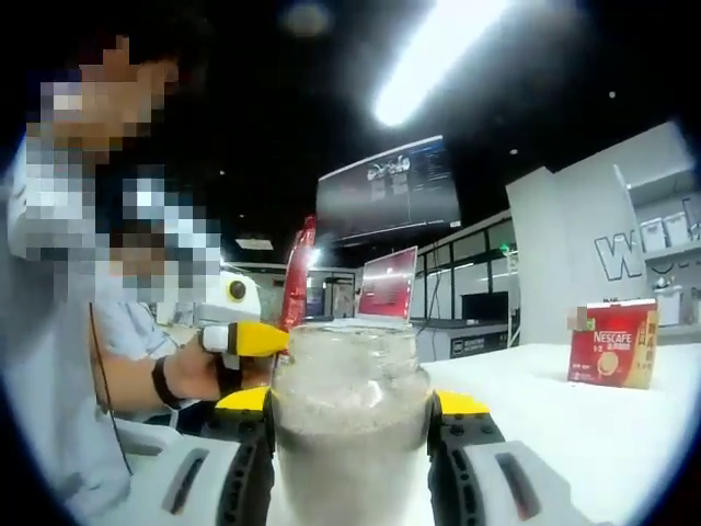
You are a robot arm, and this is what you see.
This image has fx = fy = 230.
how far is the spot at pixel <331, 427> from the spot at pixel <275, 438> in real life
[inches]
approx. 1.5 inches
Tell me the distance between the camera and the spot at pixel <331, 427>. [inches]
approx. 2.7 inches
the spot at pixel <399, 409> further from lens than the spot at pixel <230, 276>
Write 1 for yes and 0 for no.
0
